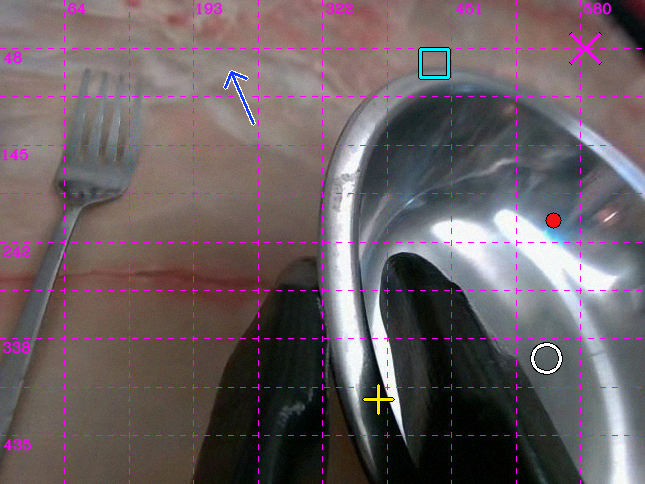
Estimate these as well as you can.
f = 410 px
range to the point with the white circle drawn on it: 0.164 m
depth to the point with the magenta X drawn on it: 0.360 m
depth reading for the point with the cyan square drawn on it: 0.260 m
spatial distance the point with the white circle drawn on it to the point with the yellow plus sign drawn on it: 0.125 m
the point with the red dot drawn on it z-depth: 0.170 m
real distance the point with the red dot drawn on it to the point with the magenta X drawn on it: 0.282 m
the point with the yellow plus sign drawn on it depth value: 0.069 m
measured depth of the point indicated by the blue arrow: 0.193 m
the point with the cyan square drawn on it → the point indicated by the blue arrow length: 0.136 m
